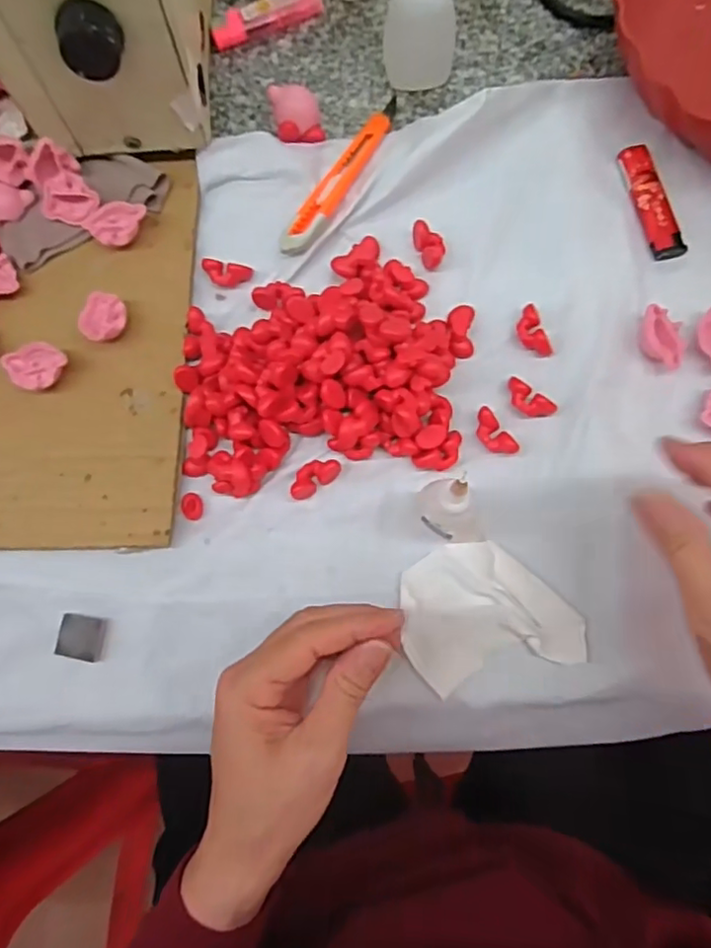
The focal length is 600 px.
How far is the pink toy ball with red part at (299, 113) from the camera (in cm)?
39.2
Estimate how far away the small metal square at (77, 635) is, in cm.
32.9
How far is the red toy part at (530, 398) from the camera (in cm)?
34.8
